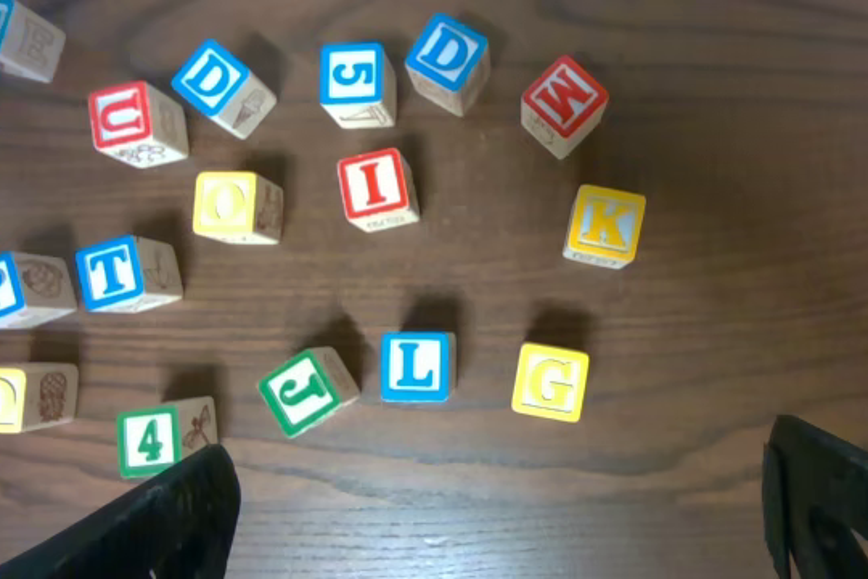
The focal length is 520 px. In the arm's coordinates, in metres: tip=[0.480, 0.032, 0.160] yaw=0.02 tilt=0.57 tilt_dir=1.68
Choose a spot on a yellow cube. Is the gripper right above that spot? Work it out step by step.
Yellow cube: at (552, 367)
Spot straight below the gripper: (506, 403)
Gap right in the image ≈ 0.020 m
Gap up in the image ≈ 0.018 m
Image right, in the arm's axes = (cos(yaw), sin(yaw)) = (cos(0.02), sin(0.02)) = (1.000, 0.020)
Image up, in the arm's axes = (-sin(yaw), cos(yaw)) = (-0.020, 1.000)
Move = gap right × image right + gap up × image up = 0.020 × (1.000, 0.020) + 0.018 × (-0.020, 1.000) = (0.020, 0.018) m
Goal = tip + move = (0.480, 0.032) + (0.020, 0.018) = (0.500, 0.050) m
Length of the move = √(0.020² + 0.018²) = 0.027 m
Lined up (within 0.02 m)? 0.027 ≥ 0.02, so no
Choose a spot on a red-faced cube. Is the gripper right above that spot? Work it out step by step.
Red-faced cube: at (139, 121)
Spot straight below the gripper: (506, 403)
Gap right in the image ≈ -0.177 m
Gap up in the image ≈ 0.136 m
Image right, in the arm's axes = (cos(yaw), sin(yaw)) = (cos(0.02), sin(0.02)) = (1.000, 0.020)
Image up, in the arm's axes = (-sin(yaw), cos(yaw)) = (-0.020, 1.000)
Move = gap right × image right + gap up × image up = -0.177 × (1.000, 0.020) + 0.136 × (-0.020, 1.000) = (-0.180, 0.132) m
Goal = tip + move = (0.480, 0.032) + (-0.180, 0.132) = (0.300, 0.164) m
Length of the move = √((-0.180)² + 0.132²) = 0.223 m
Lined up (within 0.02 m)? 0.223 ≥ 0.02, so no
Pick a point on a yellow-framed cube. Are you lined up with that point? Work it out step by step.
Yellow-framed cube: at (238, 200)
Spot straight below the gripper: (506, 403)
Gap right in the image ≈ -0.125 m
Gap up in the image ≈ 0.096 m
Image right, in the arm's axes = (cos(yaw), sin(yaw)) = (cos(0.02), sin(0.02)) = (1.000, 0.020)
Image up, in the arm's axes = (-sin(yaw), cos(yaw)) = (-0.020, 1.000)
Move = gap right × image right + gap up × image up = -0.125 × (1.000, 0.020) + 0.096 × (-0.020, 1.000) = (-0.127, 0.093) m
Goal = tip + move = (0.480, 0.032) + (-0.127, 0.093) = (0.353, 0.125) m
Length of the move = √((-0.127)² + 0.093²) = 0.157 m
Lined up (within 0.02 m)? 0.157 ≥ 0.02, so no
